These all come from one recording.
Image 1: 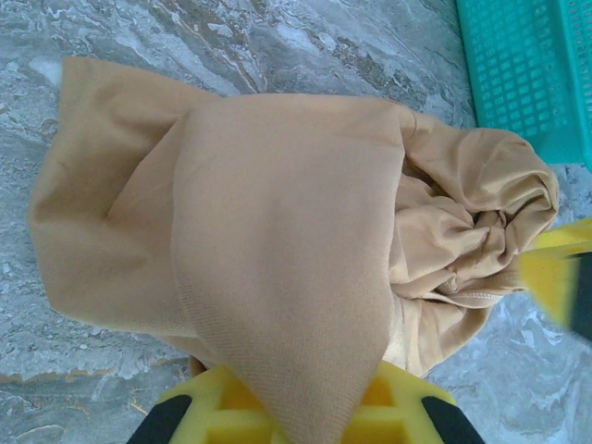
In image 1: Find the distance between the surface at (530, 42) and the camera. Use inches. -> Approximately 13.4 in
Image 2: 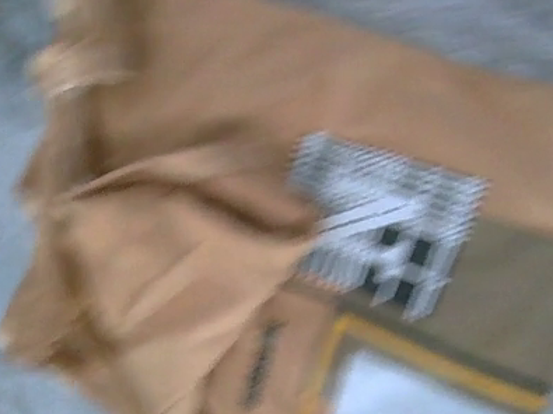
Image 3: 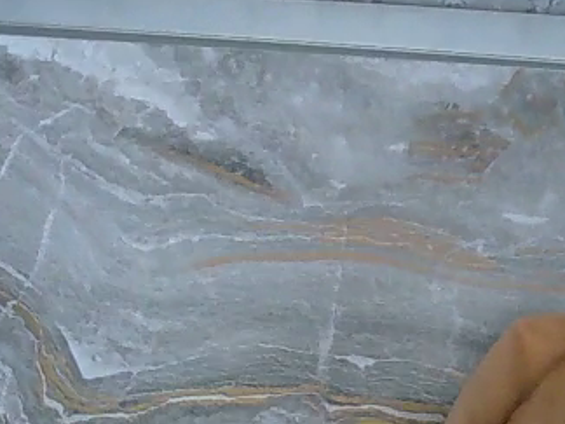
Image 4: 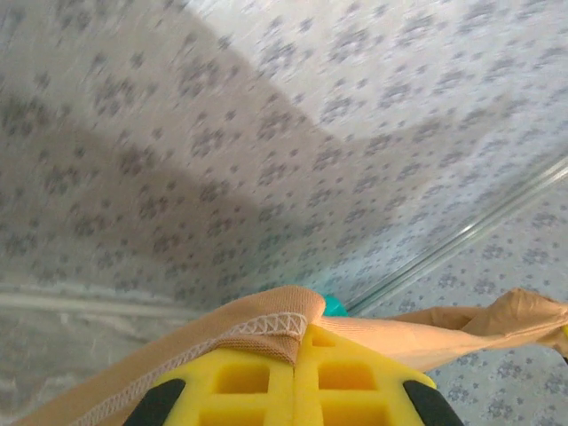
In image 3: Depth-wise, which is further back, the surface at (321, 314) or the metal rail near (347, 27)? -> The metal rail near (347, 27)
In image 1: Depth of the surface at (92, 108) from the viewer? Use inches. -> Approximately 6.5 in
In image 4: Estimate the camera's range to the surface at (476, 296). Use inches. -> Approximately 33.3 in
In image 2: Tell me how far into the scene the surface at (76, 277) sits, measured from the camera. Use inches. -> Approximately 9.7 in
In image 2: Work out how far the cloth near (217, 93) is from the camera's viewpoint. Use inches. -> Approximately 9.6 in
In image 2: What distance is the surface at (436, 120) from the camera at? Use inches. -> Approximately 8.6 in
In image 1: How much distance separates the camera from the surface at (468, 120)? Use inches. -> Approximately 15.9 in
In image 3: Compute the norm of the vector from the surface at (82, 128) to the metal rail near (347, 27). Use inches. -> Approximately 4.2 in
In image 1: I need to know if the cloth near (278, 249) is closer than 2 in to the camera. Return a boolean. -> False
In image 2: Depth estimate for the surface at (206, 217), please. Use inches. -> Approximately 8.3 in
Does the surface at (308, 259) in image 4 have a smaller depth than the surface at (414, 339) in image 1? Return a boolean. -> False
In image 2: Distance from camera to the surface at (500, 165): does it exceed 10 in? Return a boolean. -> False
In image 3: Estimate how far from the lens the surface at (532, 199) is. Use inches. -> Approximately 8.6 in
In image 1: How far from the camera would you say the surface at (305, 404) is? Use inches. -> Approximately 2.4 in
